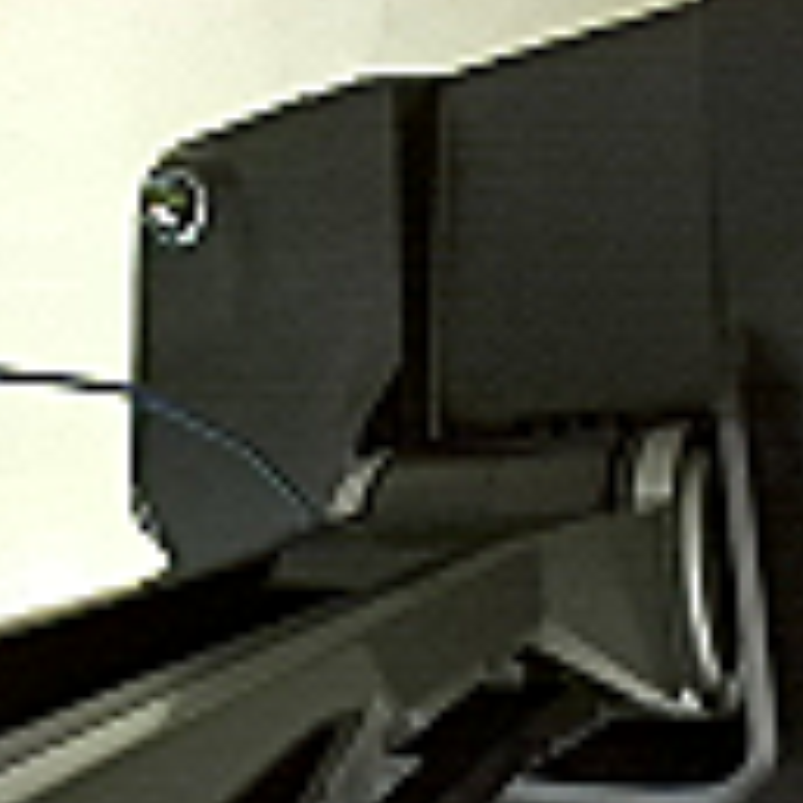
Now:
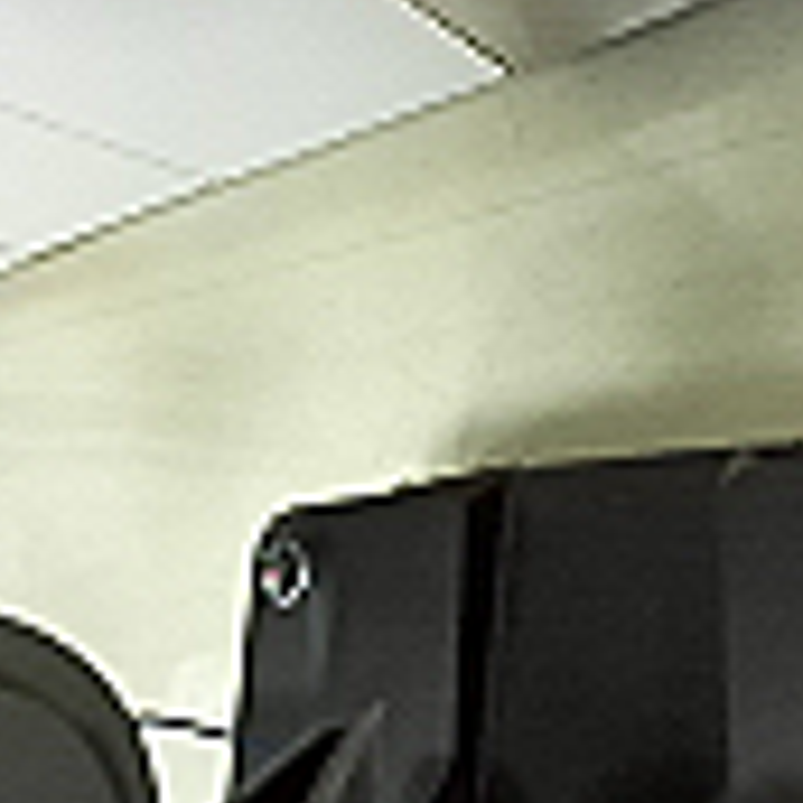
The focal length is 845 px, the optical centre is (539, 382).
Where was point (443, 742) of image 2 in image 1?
[387, 348]
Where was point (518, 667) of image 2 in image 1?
[465, 269]
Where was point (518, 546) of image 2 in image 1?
[456, 145]
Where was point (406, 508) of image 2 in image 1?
[320, 116]
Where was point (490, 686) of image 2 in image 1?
[436, 290]
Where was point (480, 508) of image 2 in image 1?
[412, 100]
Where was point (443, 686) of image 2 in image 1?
[385, 283]
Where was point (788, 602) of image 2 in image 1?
[788, 87]
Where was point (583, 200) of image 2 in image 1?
out of view
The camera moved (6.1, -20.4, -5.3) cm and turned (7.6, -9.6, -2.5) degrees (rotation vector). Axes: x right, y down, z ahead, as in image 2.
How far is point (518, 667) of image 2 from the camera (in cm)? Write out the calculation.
Same point in image 1: (465, 269)
Lens distortion: small
Corrected for the turn = (465, 269) rotated by (-7.6, 9.6, 2.5) degrees = (610, 382)
Parallax in y = 382 − 667 = -285 px
Pixels from centre = 382 − 382 = 0 px
Depth = (focal length × move down − pixels from centre × move ahead) ÷ parallax = (845 × (-20.4) − 0 × (-5.3)) ÷ (-285) = (-17238 − 0) ÷ (-285) = -17238 ÷ (-285) = 60.5 cm
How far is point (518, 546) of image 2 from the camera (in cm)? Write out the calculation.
Same point in image 1: (456, 145)
Lens distortion: small
Corrected for the turn = (456, 145) rotated by (-7.6, 9.6, 2.5) degrees = (606, 262)
Parallax in y = 262 − 546 = -284 px
Pixels from centre = 262 − 382 = -120 px
Depth = (focal length × move down − pixels from centre × move ahead) ÷ parallax = (845 × (-20.4) − (-120) × (-5.3)) ÷ (-284) = (-17238 − 636) ÷ (-284) = -17874 ÷ (-284) = 62.9 cm
